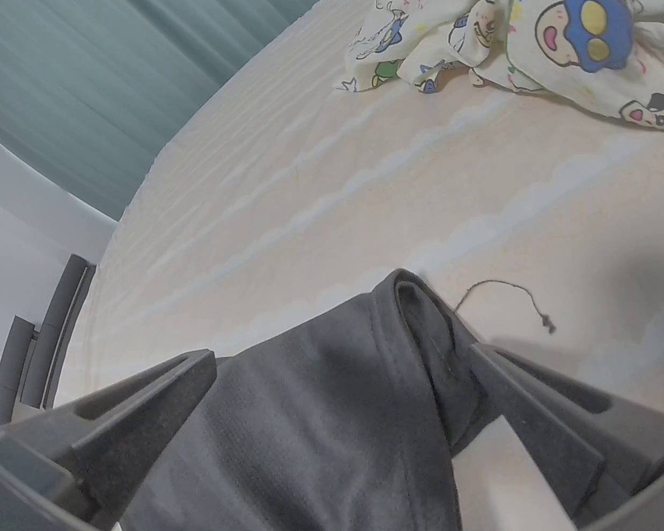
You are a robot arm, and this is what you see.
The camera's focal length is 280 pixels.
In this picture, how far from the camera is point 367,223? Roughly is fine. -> 17 cm.
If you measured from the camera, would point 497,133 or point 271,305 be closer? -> Point 497,133.
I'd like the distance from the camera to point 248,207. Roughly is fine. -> 28 cm.
